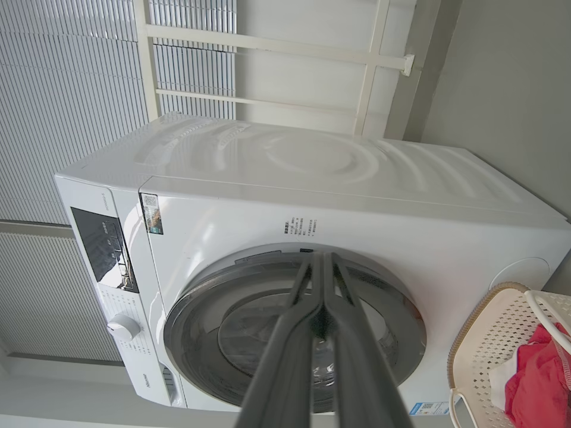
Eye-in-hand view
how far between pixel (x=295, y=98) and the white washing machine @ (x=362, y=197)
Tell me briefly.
roughly 1012 millimeters
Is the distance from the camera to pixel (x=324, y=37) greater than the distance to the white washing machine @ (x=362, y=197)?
Yes
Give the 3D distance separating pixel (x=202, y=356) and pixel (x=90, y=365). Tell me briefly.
They're about 2378 millimeters apart.
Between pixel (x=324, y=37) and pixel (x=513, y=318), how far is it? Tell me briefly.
Just about 1190 millimeters.
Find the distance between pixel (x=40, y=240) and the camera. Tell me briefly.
Pixel (x=40, y=240) sits about 1780 millimeters away.
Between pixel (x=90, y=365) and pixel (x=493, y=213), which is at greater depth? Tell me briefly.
Pixel (x=90, y=365) is further.
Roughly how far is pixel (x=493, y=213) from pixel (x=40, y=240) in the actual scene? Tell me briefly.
roughly 2219 millimeters
